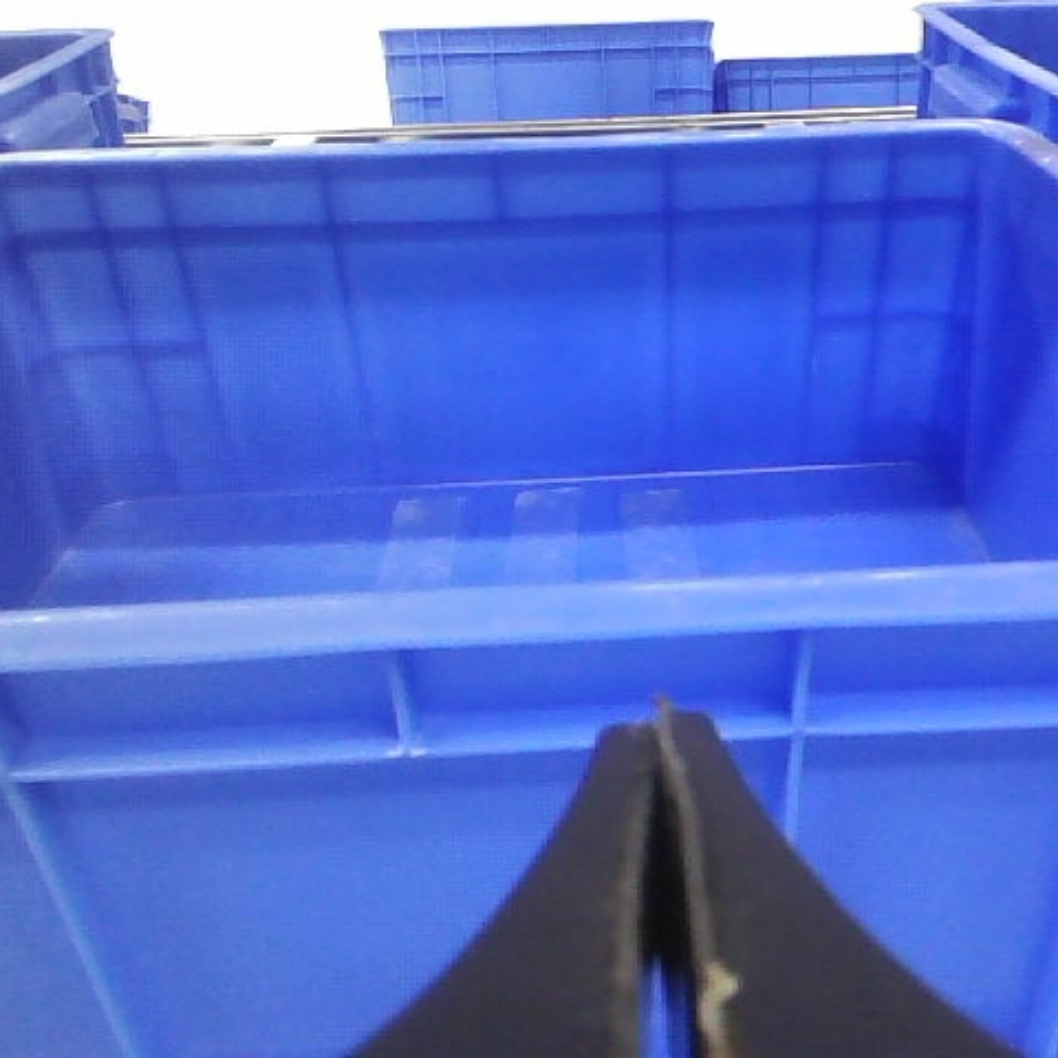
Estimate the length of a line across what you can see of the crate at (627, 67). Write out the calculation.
True size ~ 36.1 cm
Edges: (390, 77), (711, 68)
Apparent size = sqrt((711 - 390)**2 + (77 - 68)**2) = 321 px
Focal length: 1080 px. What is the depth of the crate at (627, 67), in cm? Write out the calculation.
Distance = focal length * true size / apparent size = 1080 * 36.1 / 321 = 121.5 cm
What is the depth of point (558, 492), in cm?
49.3
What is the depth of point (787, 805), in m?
0.193
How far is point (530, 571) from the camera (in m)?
0.447
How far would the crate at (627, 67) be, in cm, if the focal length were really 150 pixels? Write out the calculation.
Distance = focal length * true size / apparent size = 150 * 36.1 / 321 = 16.9 cm
